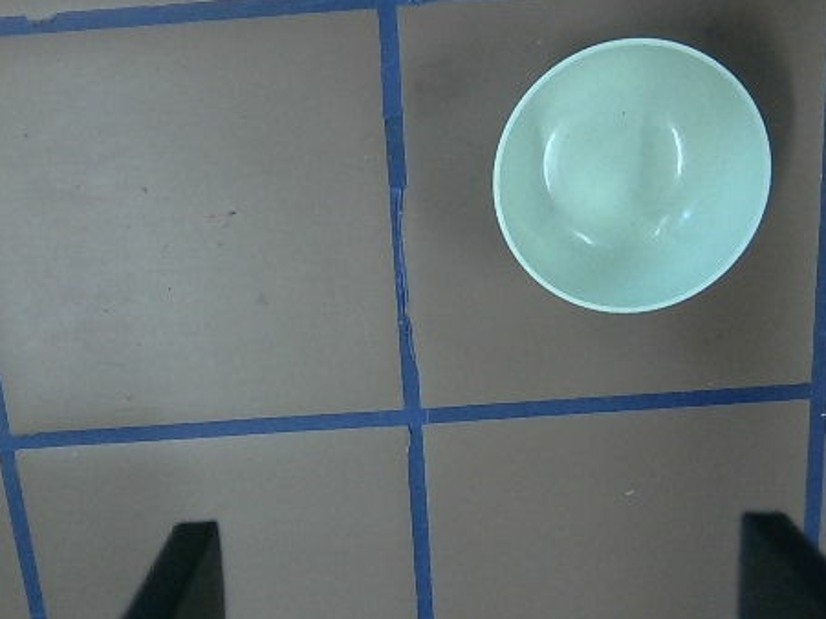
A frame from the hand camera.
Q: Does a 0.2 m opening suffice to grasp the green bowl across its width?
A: yes
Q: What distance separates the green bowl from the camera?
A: 0.464 m
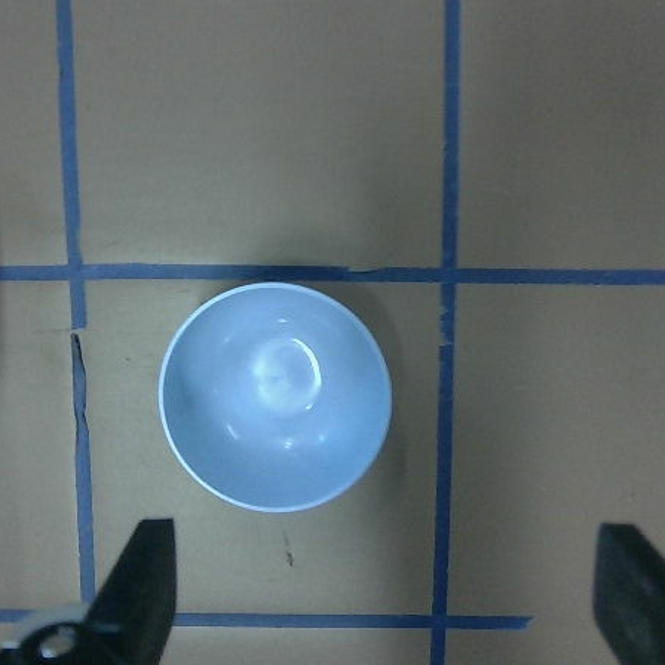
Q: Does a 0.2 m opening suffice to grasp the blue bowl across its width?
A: yes
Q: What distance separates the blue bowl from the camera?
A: 0.454 m
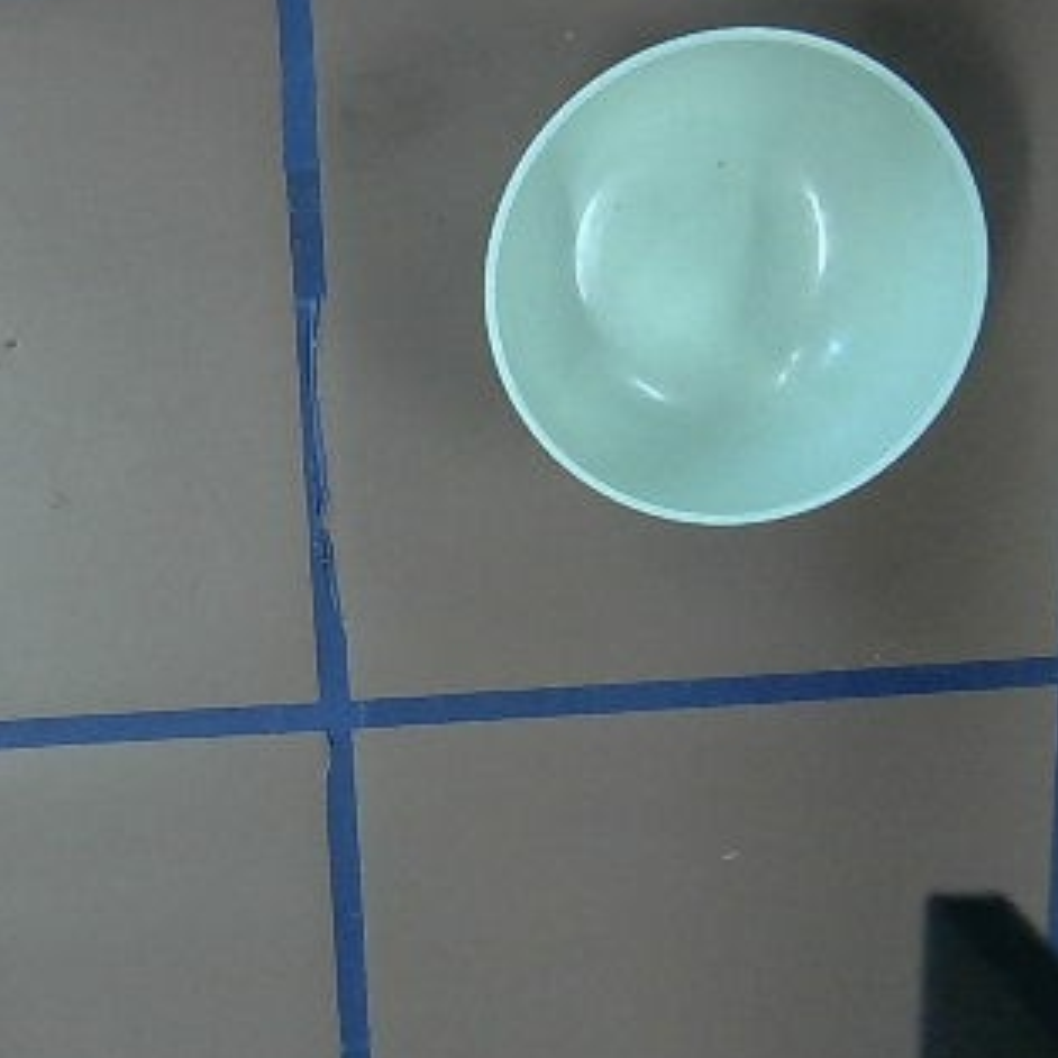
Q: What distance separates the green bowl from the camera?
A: 0.471 m
